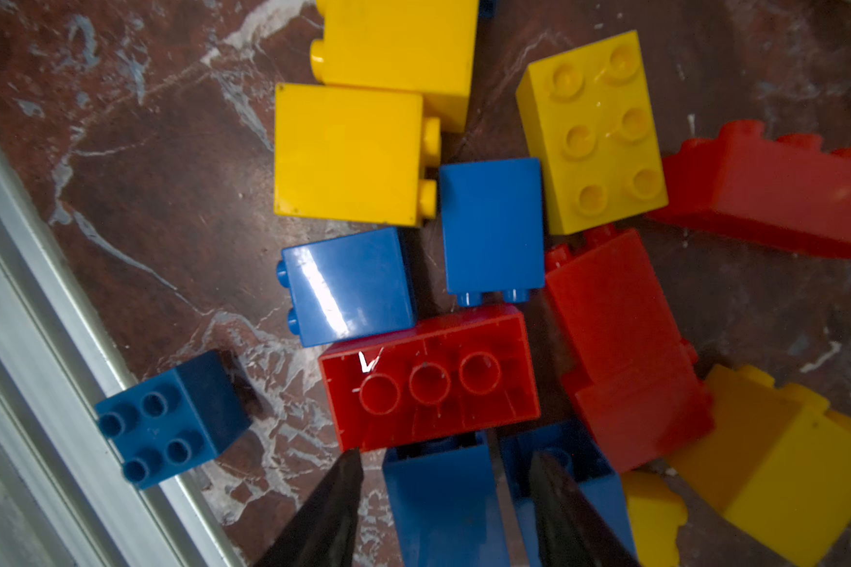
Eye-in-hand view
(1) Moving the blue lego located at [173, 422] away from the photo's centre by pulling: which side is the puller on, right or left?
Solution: left
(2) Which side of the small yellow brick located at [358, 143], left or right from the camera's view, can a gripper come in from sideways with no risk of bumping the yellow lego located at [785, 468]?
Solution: left
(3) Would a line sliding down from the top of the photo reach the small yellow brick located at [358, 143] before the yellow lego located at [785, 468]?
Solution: yes
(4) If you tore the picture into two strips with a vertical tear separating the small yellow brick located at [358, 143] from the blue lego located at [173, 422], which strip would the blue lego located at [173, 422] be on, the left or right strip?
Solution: left
